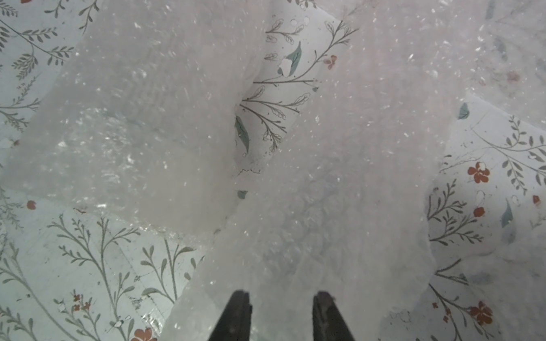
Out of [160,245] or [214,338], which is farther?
[160,245]

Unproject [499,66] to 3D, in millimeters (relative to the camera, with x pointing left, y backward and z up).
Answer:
(-204, -234, 87)

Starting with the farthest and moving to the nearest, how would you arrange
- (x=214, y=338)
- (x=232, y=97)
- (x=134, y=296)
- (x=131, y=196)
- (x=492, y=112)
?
(x=492, y=112) → (x=134, y=296) → (x=232, y=97) → (x=131, y=196) → (x=214, y=338)

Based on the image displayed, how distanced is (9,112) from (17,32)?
70 mm

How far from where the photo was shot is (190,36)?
0.143 metres

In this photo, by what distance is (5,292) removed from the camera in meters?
0.195

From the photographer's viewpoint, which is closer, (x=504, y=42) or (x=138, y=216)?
(x=138, y=216)

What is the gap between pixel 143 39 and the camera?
133 millimetres

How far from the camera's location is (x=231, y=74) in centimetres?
16.4

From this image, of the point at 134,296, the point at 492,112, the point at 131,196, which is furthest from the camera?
the point at 492,112

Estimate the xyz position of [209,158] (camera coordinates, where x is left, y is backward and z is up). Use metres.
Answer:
(0.035, -0.152, 0.007)

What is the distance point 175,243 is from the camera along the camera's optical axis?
20.2 cm

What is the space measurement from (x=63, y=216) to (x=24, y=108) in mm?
91

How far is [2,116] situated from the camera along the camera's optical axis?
8.61 inches

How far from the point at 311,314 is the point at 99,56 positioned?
0.472 ft

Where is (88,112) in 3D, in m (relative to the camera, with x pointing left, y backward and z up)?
(0.081, -0.121, 0.024)

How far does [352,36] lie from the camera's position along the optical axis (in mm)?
238

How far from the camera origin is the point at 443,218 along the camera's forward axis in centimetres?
20.8

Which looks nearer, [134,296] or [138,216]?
[138,216]

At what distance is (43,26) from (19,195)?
0.137m

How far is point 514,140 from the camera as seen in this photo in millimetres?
221

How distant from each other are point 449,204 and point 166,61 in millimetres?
219

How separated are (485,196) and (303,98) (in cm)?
16.2
